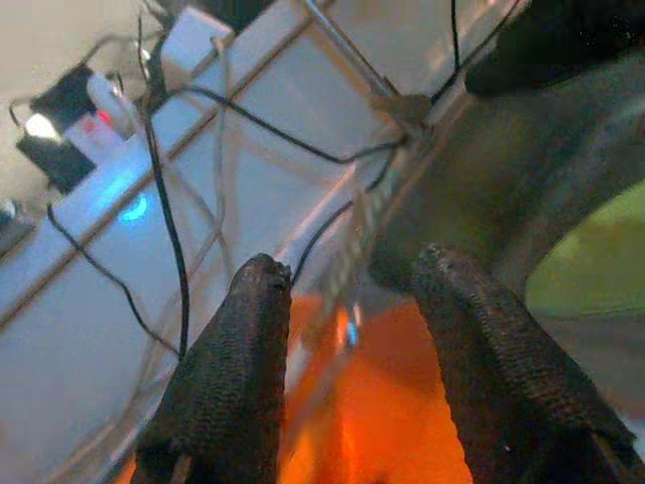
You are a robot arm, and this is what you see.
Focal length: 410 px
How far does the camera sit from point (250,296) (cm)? Around 8.1 cm.
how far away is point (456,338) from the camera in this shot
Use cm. I'd say 8.0 cm.
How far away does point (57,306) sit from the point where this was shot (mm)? Roughly 391 mm from the viewpoint.
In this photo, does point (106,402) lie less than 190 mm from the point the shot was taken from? No.
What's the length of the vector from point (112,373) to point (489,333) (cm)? About 43.3 cm, straight-line.
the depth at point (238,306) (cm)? 7.8 cm.
